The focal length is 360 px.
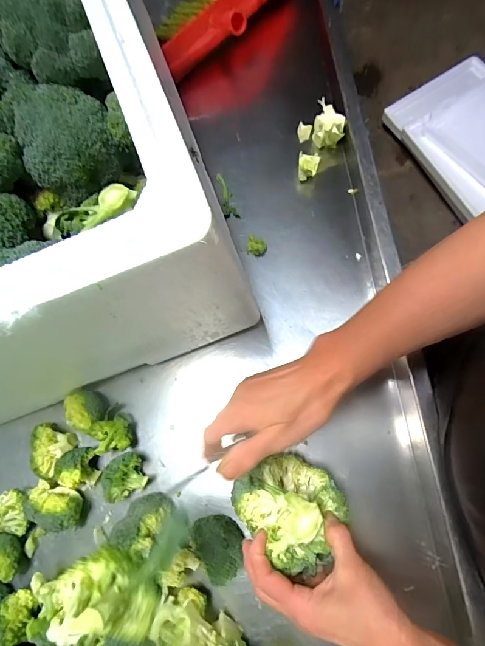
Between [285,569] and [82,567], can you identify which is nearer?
[82,567]

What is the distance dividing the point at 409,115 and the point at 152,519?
1.530 metres

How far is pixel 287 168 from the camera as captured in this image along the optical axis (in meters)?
0.554

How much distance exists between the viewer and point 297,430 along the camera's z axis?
0.903 ft

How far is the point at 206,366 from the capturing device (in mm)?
468

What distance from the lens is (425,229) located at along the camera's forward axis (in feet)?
4.664

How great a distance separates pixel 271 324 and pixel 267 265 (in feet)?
0.280

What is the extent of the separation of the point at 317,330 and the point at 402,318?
0.203 m

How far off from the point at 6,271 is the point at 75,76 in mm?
269

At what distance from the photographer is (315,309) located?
48.1 cm

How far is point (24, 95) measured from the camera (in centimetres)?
36.3

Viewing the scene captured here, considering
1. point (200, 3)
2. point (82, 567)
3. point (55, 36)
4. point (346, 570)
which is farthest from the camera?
point (200, 3)

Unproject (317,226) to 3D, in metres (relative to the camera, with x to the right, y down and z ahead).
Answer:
(0.108, -0.137, 0.518)

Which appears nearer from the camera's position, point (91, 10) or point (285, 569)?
point (91, 10)

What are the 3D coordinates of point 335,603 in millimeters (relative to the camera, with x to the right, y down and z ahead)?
(76, 229, 280)

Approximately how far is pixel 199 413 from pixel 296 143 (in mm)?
437

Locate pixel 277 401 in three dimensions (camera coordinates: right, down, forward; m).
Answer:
(0.028, 0.063, 0.282)

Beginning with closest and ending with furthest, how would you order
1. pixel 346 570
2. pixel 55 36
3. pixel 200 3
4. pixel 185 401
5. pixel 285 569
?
pixel 346 570 → pixel 285 569 → pixel 55 36 → pixel 185 401 → pixel 200 3

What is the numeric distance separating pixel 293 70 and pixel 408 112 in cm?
97.4

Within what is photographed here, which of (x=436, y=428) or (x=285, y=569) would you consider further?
(x=436, y=428)

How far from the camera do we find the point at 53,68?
367 mm

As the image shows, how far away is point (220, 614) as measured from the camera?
1.234ft

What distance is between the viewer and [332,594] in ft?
0.929
